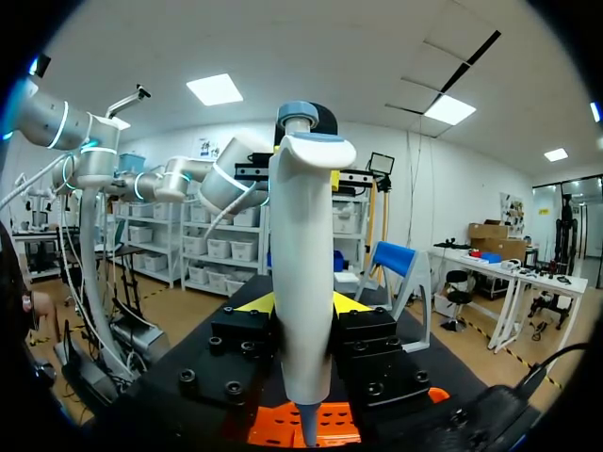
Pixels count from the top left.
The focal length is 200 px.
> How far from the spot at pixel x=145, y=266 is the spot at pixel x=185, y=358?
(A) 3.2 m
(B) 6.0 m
(A) 3.2 m
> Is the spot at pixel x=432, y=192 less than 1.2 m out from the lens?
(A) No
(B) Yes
(A) No
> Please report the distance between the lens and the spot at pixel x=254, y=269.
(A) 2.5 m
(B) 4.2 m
(A) 2.5 m
